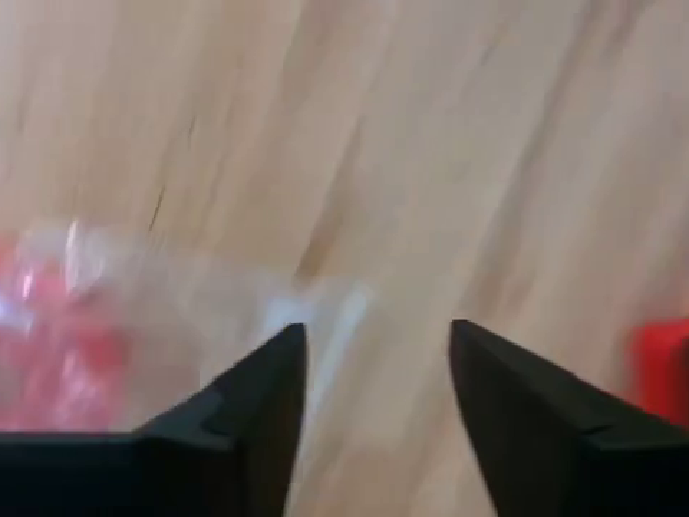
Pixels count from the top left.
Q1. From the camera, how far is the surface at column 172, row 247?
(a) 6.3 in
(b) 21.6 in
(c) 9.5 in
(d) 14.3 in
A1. (c)

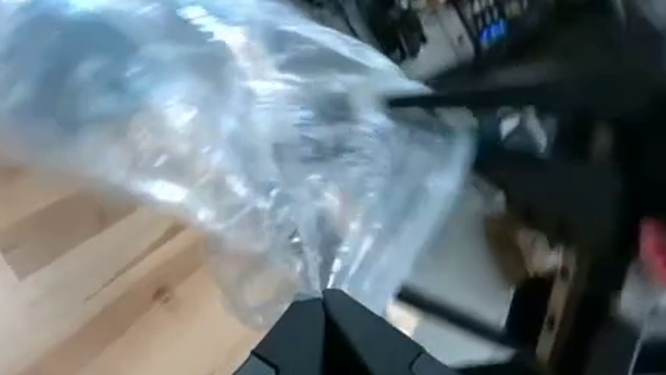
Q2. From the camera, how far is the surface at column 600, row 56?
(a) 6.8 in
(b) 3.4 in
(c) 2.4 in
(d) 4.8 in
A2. (a)

